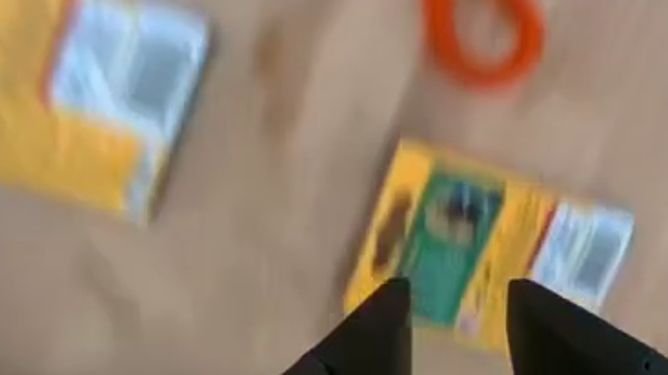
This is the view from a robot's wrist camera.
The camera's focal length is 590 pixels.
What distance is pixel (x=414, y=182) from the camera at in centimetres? 22.3
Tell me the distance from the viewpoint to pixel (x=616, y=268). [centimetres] 24.6
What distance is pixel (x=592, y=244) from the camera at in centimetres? 24.2
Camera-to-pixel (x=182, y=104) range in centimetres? 20.8
